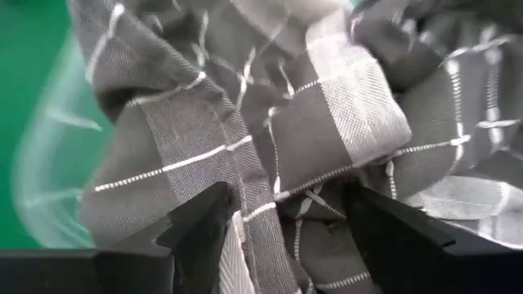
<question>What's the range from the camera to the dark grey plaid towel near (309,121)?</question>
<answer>0.102 m.</answer>
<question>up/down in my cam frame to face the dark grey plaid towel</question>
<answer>Up.</answer>
